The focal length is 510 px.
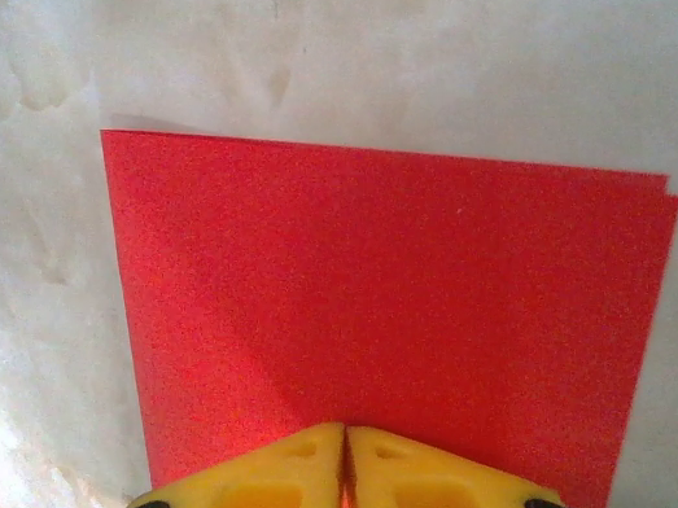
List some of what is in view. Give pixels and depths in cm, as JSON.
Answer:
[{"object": "paper", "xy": [392, 276], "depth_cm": 7.7}]

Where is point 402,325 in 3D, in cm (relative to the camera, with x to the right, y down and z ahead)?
(1.0, 1.1, 7.8)

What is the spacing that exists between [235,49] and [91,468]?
138 mm

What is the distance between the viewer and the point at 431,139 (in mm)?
69

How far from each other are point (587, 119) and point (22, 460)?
21.5 centimetres

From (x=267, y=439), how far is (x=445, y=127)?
0.233 ft

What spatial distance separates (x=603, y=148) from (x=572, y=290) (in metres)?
0.018

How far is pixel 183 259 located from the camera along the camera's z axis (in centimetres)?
10.1

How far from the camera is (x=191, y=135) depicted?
0.304 feet

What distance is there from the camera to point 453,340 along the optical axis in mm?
75

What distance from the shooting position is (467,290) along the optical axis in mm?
71

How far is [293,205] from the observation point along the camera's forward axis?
0.083 meters

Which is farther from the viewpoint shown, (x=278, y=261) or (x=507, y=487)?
(x=278, y=261)

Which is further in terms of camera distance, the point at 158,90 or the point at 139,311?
the point at 139,311

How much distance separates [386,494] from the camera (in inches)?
2.56

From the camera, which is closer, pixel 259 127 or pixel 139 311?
pixel 259 127

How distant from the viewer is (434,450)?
0.252 feet

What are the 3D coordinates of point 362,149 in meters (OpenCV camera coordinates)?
(0.003, -0.015, 0.074)
